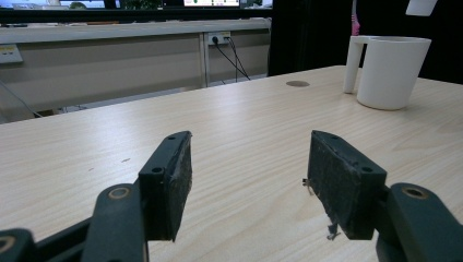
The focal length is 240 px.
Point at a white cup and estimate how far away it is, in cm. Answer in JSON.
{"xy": [395, 54], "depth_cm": 31.4}
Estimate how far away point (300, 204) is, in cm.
18.5
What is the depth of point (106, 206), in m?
0.06
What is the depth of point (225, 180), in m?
0.21
